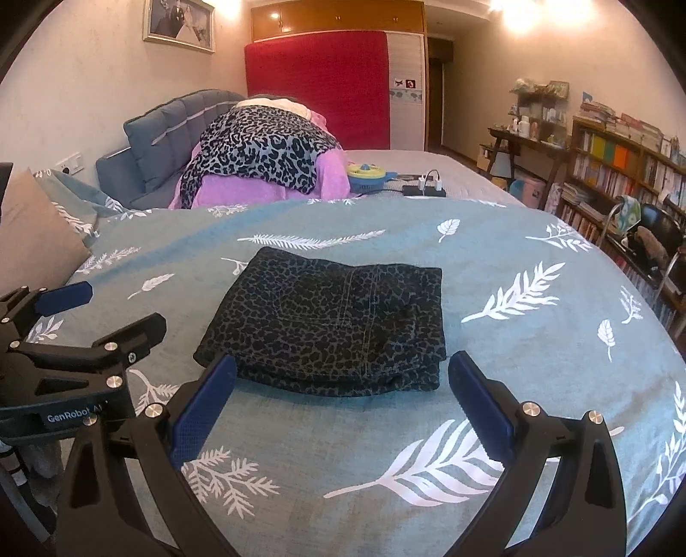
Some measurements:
The red panel at (317, 86) lies at roughly 256.8 centimeters from the camera.
The distance between the camera and the teal leaf-patterned bedspread at (514, 342) comes out to 30.5 centimeters.
Between the dark leopard-print folded pants at (330, 325) and the point at (245, 437), the more distant from the lens is the dark leopard-print folded pants at (330, 325).
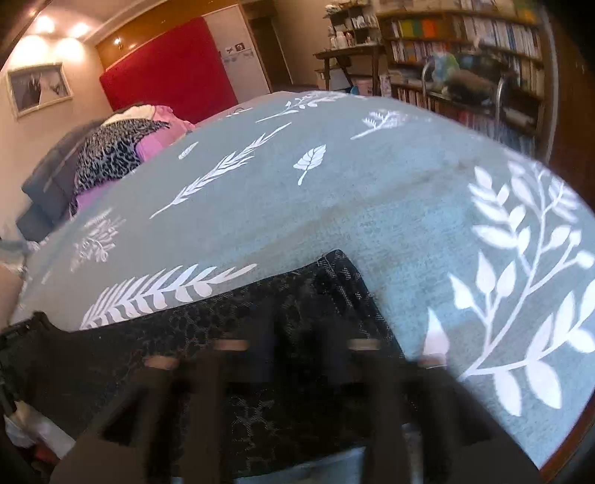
The point at (134, 162) lies at roughly 85.6 centimeters from the camera.
The distance between the camera and the point at (326, 235) comes out to 18.3 centimeters.
Between the point at (422, 102) and the point at (144, 129), the more distant from the lens is the point at (422, 102).
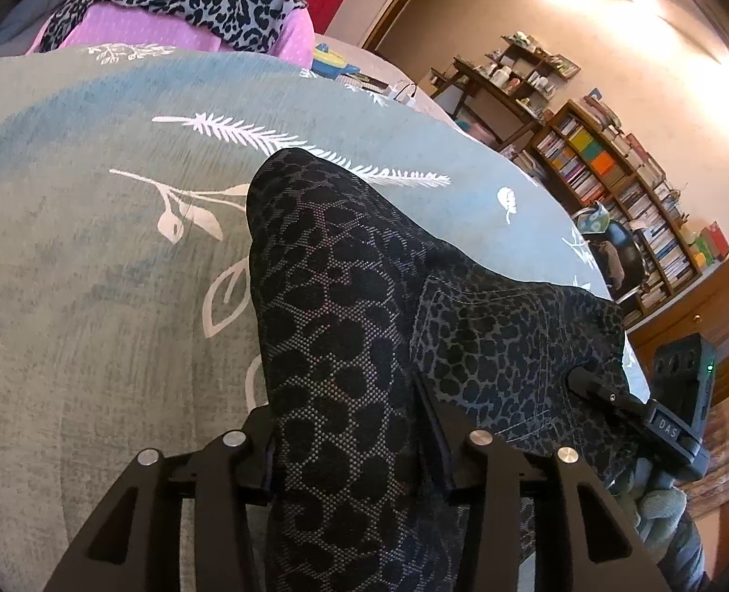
The dark leopard-print pants at (497, 337) lie at roughly 16.0 centimeters from the camera.
The distance between the camera and the point at (535, 235) comes out to 43.4 centimeters.
Between the point at (158, 342) and the point at (394, 45), the more distant from the lens is the point at (394, 45).
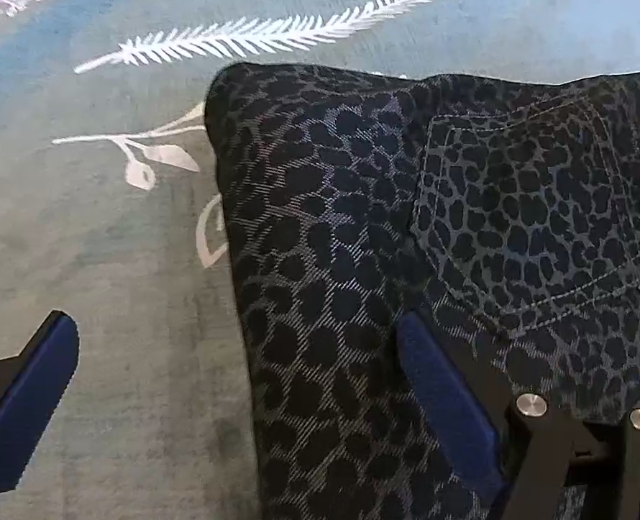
The teal leaf-print bedspread at (26, 163) lies at roughly 22.0 centimeters from the camera.
The distance between the camera and the point at (18, 433) comes out to 7.0 centimeters.
Between the point at (318, 158) and the point at (328, 450), the more distant from the lens is the point at (318, 158).
